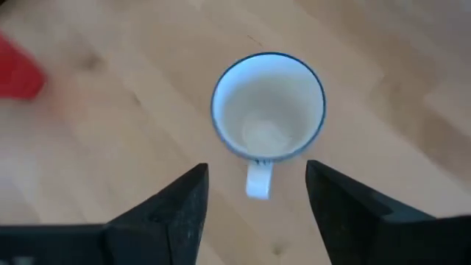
[request] the red mug relative to the jaws, all three axes please
Give it in cm.
[reply] Approximately 28.0 centimeters left, 1.7 centimeters up and 20.8 centimeters forward.
